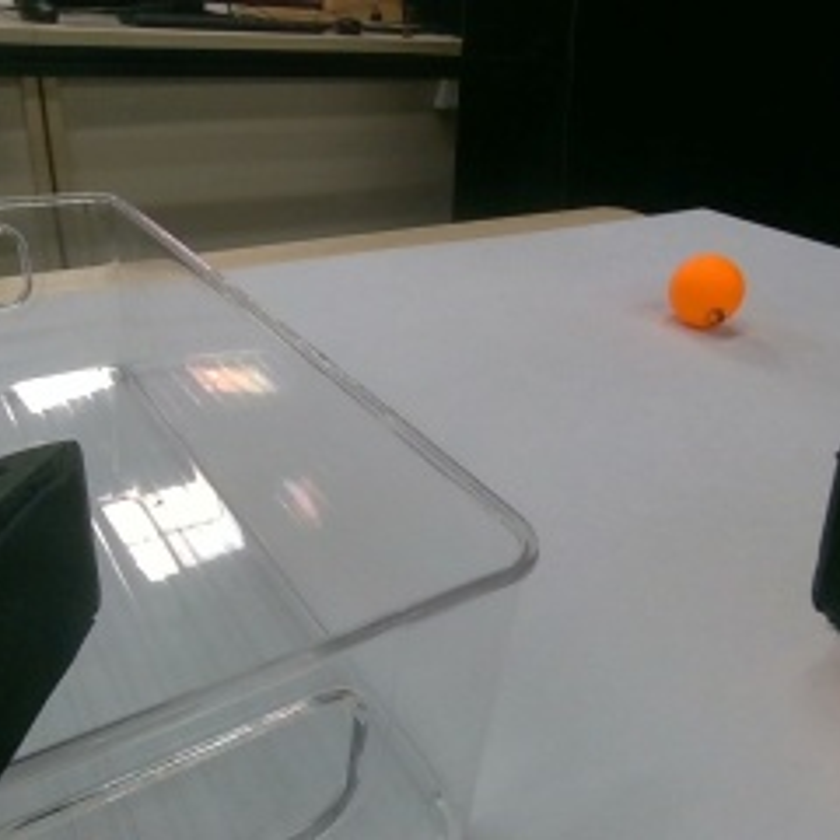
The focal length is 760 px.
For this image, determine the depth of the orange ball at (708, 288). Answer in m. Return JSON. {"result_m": 0.415}
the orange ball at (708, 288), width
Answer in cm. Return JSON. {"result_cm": 4.0}
